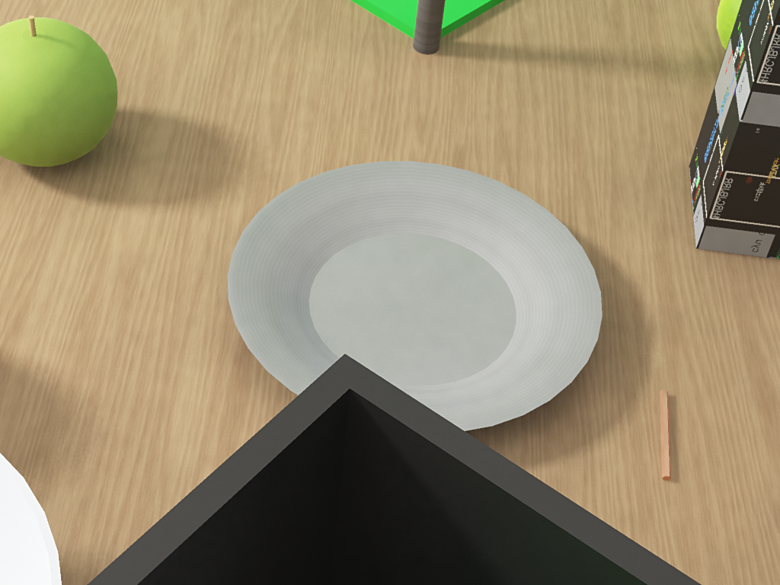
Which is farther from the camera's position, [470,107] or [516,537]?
[470,107]

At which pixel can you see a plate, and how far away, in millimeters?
(418, 289), 623 millimeters

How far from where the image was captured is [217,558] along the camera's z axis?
0.35 m

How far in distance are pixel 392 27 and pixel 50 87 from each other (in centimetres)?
22.5

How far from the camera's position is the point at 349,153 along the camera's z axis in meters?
0.69

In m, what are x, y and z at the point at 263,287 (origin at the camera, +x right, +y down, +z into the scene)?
(-0.056, -0.002, 0.603)

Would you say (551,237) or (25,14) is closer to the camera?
(551,237)

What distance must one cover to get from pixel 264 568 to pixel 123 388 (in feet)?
0.70

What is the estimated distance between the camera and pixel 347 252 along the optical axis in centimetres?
63.6

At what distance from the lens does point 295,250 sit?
62.5 centimetres

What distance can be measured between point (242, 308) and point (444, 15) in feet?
0.87

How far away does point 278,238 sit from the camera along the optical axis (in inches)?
24.60

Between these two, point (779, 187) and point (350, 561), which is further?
point (779, 187)

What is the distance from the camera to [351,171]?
2.149ft

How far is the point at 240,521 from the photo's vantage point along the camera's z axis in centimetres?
34.8

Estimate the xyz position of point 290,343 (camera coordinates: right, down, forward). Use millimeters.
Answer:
(-43, 22, 583)

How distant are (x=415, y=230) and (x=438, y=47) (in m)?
0.15

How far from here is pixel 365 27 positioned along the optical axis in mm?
768
